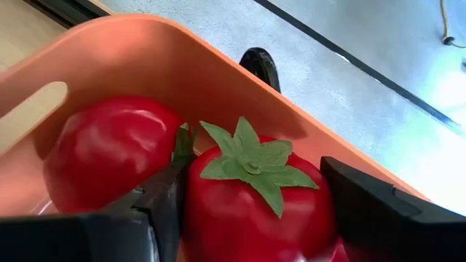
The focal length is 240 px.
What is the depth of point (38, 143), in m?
0.110
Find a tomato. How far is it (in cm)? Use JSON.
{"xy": [237, 230], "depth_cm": 7.7}
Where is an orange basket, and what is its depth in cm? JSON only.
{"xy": [127, 54], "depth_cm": 10.8}
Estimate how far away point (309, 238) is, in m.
0.078
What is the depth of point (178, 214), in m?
0.089
